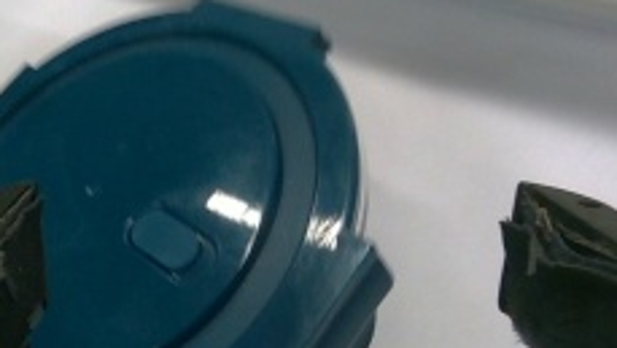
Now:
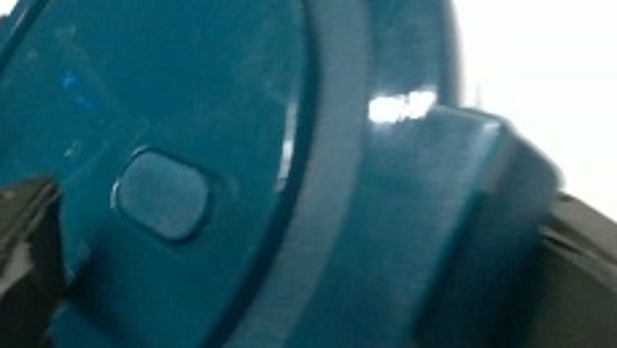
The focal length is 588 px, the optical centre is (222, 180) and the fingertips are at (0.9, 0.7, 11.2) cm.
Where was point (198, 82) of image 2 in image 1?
[198, 175]
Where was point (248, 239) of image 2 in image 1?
[223, 279]
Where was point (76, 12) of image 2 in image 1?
[87, 94]
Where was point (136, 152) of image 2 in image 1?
[150, 207]
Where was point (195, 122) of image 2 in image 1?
[195, 199]
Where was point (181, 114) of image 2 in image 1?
[186, 190]
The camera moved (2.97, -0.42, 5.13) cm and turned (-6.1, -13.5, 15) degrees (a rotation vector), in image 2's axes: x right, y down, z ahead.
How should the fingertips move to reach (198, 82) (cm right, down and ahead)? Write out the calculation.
Match in image 1: (198, 175)
Lens distortion: small
With the camera's turn undone = (198, 175) rotated by (6.1, 13.5, -15) degrees = (328, 100)
Disparity in x = 328 - 198 = 130 px
Pixels from centre = 328 - 222 = 106 px
Depth = (focal length * move right - pixels from centre * move ahead) / disparity = (588 * 2.97 - 106 * 5.13) / 130 = (1746.36 - 543.78) / 130 = 1202.58 / 130 = 9.3 cm
Right of the camera = (x - centre x) * depth / focal length = (198 - 222) * 9.3 / 588 = -0.4 cm
Down from the camera = (y - centre y) * depth / focal length = (82 - 180) * 9.3 / 588 = -1.6 cm
From the fingertips = (right, down, depth) - fingertips = (-0.4, -1.6, 9.3) - (0.9, 0.7, 11.2) = (-1.3, -2.3, -1.9) cm
Between the fingers? no
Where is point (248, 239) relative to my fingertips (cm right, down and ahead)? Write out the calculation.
Match in image 1: (223, 279)
Lens distortion: small
With the camera's turn undone = (223, 279) rotated by (6.1, 13.5, -15) degrees = (380, 196)
Disparity in x = 380 - 248 = 132 px
Pixels from centre = 380 - 222 = 158 px
Depth = (focal length * move right - pixels from centre * move ahead) / disparity = (588 * 2.97 - 158 * 5.13) / 132 = (1746.36 - 810.54) / 132 = 935.82 / 132 = 7.1 cm
Right of the camera = (x - centre x) * depth / focal length = (248 - 222) * 7.1 / 588 = 0.3 cm
Down from the camera = (y - centre y) * depth / focal length = (239 - 180) * 7.1 / 588 = 0.7 cm
From the fingertips = (right, down, depth) - fingertips = (0.3, 0.7, 7.1) - (0.9, 0.7, 11.2) = (-0.6, 0.0, -4.1) cm
Between the fingers? maybe
